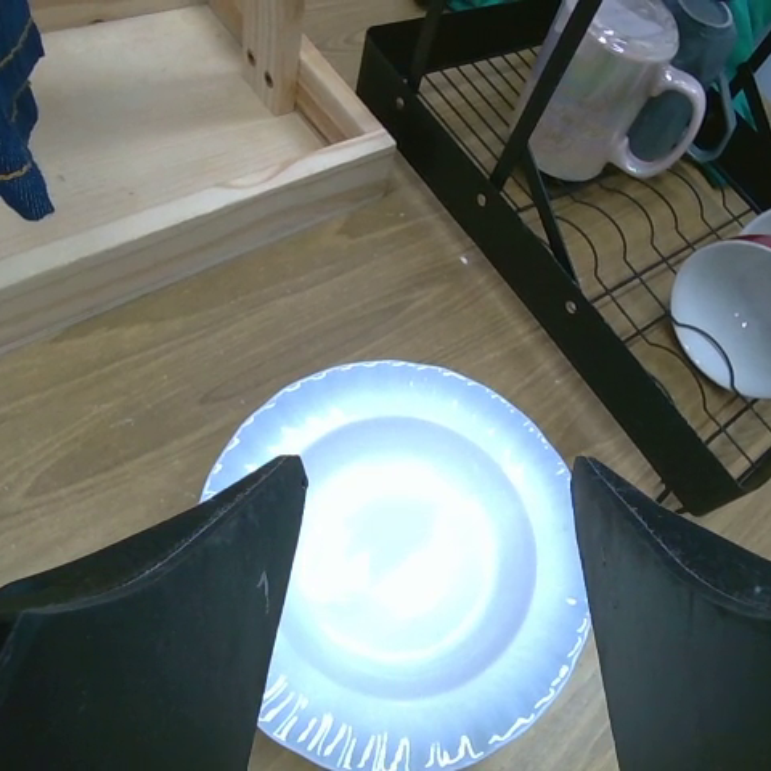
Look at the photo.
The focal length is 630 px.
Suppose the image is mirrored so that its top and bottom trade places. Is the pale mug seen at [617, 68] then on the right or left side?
right

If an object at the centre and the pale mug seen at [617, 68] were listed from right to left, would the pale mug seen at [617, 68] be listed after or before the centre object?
before

